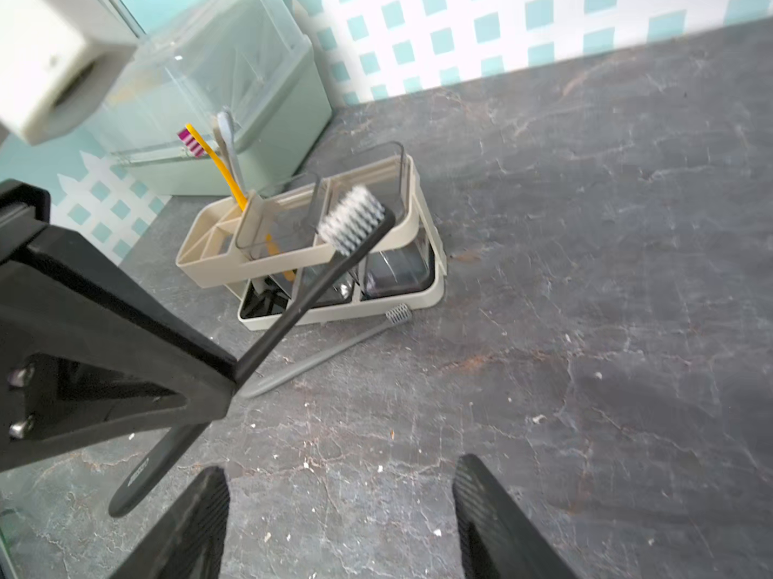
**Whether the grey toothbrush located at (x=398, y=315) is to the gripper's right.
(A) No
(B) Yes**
(B)

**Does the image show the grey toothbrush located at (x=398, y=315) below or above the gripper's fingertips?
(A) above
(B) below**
(A)

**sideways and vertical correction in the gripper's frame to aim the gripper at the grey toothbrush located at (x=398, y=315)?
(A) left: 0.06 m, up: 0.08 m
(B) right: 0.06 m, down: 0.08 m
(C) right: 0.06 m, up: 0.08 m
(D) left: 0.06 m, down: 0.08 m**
(B)

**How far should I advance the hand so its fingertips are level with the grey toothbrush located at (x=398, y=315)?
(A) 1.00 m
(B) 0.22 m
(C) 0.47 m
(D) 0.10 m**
(B)

